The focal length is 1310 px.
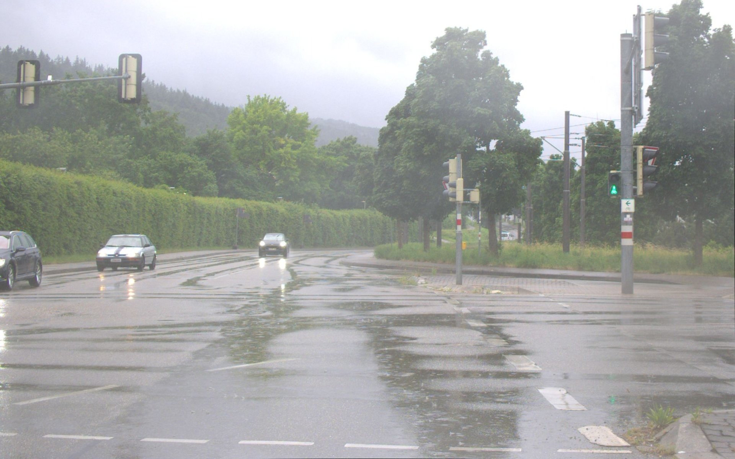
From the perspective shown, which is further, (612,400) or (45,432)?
(612,400)

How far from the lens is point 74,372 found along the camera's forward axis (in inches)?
517

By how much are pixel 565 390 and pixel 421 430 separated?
2745 mm

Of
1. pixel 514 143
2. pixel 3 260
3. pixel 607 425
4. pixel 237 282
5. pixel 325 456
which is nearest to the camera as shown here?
pixel 325 456

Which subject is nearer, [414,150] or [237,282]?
[237,282]

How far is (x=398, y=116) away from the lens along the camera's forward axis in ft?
211

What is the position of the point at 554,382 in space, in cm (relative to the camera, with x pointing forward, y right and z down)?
(1280, 185, 153)

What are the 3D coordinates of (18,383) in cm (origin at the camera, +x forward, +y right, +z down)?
(1255, -331, 150)

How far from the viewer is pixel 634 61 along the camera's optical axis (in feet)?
100

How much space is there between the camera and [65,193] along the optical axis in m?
56.5

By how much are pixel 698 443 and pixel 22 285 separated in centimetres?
2544

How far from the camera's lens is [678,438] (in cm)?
899

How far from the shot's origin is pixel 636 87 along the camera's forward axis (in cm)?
3049

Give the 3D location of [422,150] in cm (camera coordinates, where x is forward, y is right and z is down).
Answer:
(5222, 227, -293)

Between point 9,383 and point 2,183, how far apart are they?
3980 centimetres

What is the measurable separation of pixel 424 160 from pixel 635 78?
22.0 metres

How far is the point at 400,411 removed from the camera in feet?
35.1

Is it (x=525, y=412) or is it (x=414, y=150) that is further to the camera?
(x=414, y=150)

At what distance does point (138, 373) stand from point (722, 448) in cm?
659

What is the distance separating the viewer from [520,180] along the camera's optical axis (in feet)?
166

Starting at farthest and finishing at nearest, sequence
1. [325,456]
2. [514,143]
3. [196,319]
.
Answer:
1. [514,143]
2. [196,319]
3. [325,456]

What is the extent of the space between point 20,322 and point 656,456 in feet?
43.8

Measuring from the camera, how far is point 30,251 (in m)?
32.7
